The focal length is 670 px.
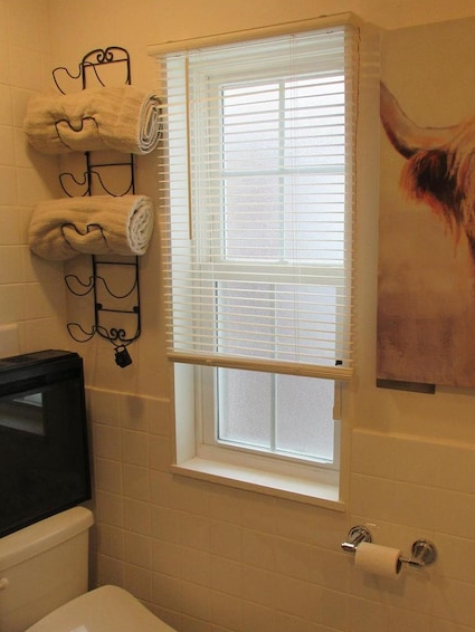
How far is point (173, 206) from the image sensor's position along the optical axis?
1946mm

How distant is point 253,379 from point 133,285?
1.52 ft

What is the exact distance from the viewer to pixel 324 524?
1763 mm

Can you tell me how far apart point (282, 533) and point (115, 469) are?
628 mm

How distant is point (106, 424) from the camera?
2.18 m

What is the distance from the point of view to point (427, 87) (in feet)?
4.88

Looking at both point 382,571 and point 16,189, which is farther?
point 16,189

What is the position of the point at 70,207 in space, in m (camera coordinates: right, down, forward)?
(-0.48, -0.31, 2.00)

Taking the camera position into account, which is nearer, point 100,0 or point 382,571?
point 382,571

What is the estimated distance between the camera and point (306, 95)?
5.59 ft

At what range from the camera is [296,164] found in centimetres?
174

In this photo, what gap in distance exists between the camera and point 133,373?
6.90 feet

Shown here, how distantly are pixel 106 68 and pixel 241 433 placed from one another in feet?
3.80

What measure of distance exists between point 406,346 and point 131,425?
0.96 m

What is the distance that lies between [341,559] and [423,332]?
0.67 m

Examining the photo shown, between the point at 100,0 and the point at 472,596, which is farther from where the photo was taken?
the point at 100,0

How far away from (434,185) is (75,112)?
3.42ft

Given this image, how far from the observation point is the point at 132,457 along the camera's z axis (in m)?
2.13

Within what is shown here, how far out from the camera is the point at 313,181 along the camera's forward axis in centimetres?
175

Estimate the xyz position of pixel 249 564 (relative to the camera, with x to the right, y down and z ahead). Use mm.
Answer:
(35, 724, 1904)

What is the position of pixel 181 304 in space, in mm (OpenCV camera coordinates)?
(-162, -32, 1971)
